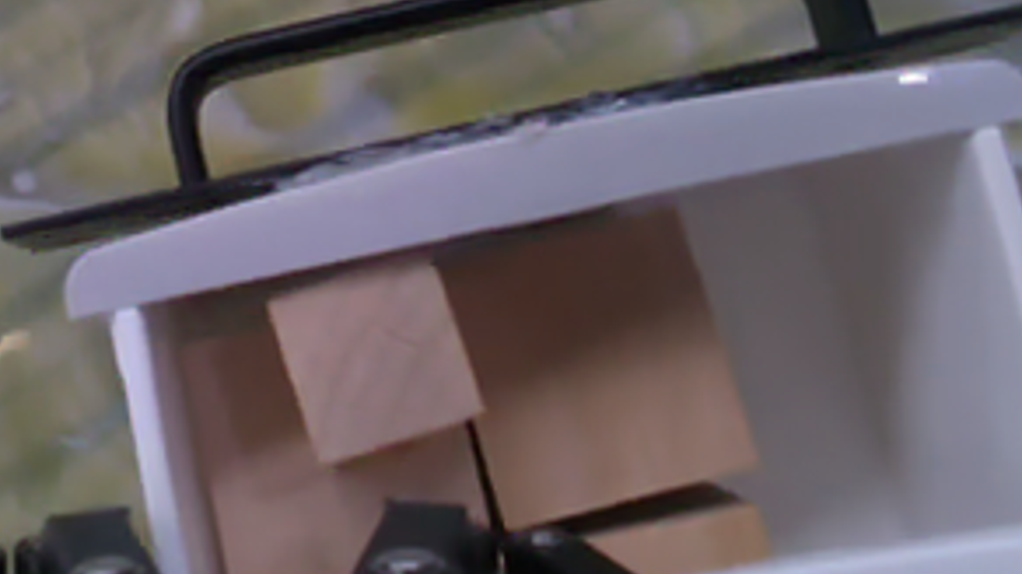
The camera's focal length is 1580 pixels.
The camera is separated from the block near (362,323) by 12 in.
